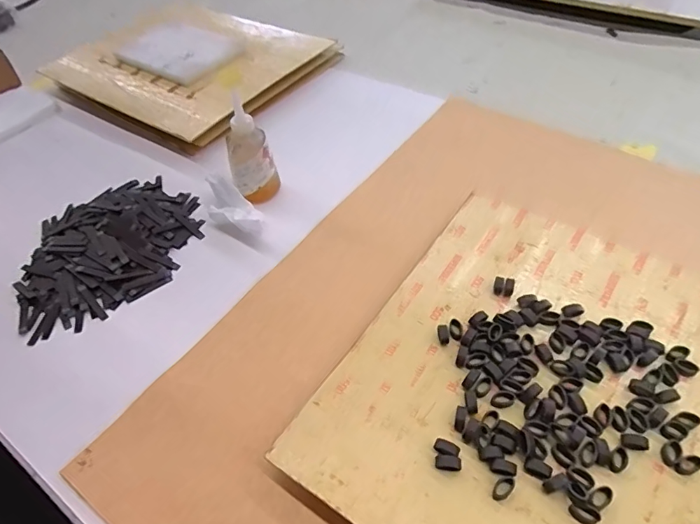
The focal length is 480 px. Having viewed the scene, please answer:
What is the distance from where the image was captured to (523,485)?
0.406 metres

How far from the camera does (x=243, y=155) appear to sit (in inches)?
25.33

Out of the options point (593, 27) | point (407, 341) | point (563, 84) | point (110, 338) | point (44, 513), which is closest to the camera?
point (407, 341)

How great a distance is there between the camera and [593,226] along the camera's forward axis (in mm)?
610

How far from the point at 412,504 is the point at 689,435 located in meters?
0.262

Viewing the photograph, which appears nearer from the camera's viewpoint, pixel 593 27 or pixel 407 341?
pixel 407 341

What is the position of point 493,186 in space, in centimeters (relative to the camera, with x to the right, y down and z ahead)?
(20.0, -10.5, 66.5)

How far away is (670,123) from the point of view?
781 millimetres

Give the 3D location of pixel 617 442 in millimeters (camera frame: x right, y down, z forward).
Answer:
(236, 160, 422)

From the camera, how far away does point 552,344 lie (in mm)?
491

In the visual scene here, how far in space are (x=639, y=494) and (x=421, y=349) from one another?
0.222 m

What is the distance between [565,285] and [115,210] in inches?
23.41

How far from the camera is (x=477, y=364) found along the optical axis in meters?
0.480

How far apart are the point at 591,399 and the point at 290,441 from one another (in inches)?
11.25

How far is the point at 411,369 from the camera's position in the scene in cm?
48.9

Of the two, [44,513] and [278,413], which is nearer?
[278,413]

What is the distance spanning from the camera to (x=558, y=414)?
17.31 inches

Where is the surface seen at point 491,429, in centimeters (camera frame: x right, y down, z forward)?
(13.0, 15.3, 43.6)

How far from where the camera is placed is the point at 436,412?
456 millimetres

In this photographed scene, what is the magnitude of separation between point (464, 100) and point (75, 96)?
2.229 feet

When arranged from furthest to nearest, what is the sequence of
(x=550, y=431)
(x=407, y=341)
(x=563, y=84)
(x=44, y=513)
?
(x=44, y=513) > (x=563, y=84) > (x=407, y=341) > (x=550, y=431)

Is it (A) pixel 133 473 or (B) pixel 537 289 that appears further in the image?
(B) pixel 537 289

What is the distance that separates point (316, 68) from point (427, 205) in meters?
0.419
